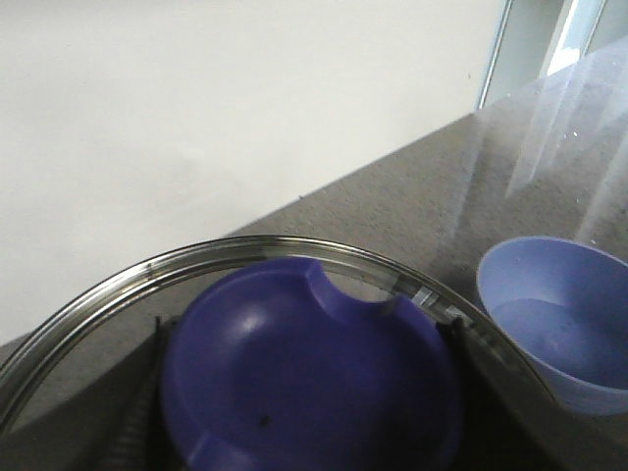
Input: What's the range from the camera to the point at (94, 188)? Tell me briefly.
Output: The depth is 0.359 metres.
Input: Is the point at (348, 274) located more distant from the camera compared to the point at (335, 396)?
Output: yes
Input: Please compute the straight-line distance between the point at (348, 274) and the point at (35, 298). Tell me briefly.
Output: 0.285 metres
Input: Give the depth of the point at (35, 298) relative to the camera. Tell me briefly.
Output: Maybe 0.369 metres.
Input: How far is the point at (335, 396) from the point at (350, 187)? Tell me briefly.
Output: It's about 0.485 metres.
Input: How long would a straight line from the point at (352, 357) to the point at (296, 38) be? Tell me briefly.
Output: 0.378 metres or so.
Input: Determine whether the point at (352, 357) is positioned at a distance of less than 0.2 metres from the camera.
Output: yes
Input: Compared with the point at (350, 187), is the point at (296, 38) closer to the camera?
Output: yes
